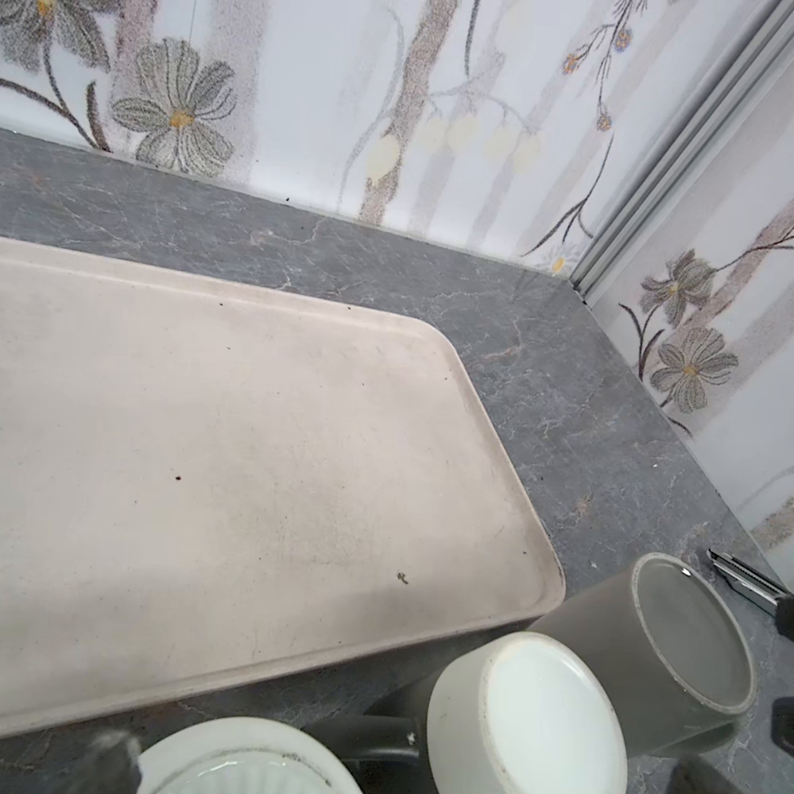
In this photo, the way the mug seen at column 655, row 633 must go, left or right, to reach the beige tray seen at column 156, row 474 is left.
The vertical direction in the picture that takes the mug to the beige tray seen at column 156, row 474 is up.
